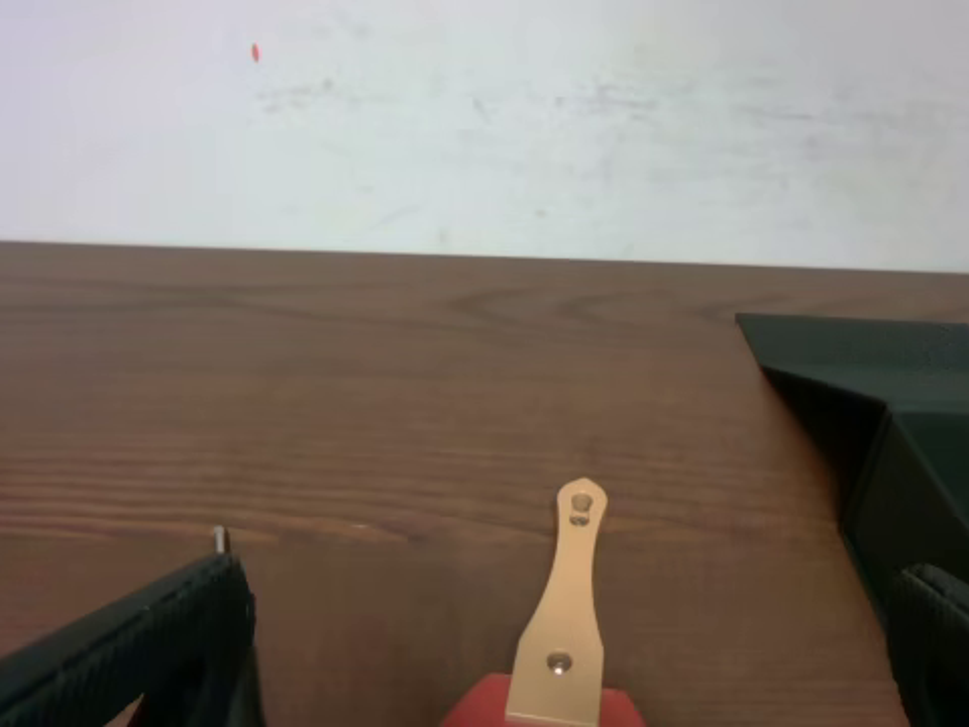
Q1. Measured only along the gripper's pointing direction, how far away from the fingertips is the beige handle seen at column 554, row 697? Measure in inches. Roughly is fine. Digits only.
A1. 4

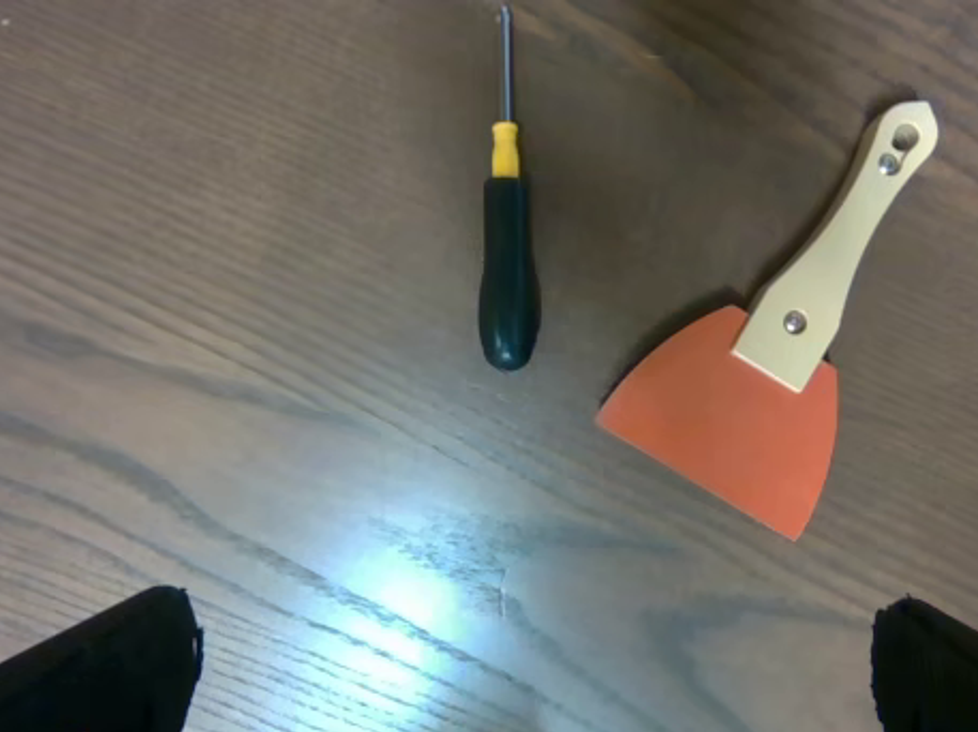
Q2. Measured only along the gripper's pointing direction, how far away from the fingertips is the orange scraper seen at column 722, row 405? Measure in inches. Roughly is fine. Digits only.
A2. 7

